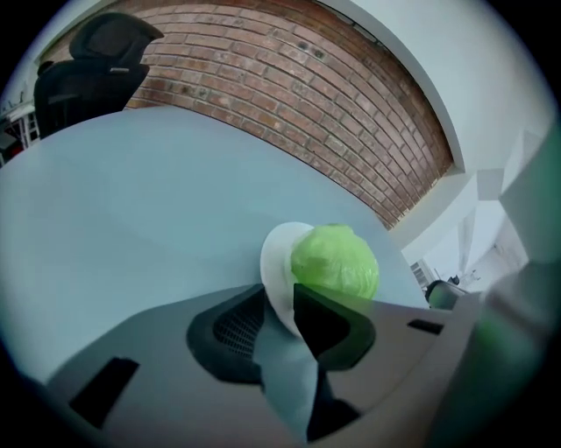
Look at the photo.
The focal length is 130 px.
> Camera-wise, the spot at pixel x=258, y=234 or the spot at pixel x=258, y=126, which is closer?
the spot at pixel x=258, y=234
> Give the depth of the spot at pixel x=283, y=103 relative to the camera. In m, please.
0.416m
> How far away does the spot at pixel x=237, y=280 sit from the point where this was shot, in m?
0.101m
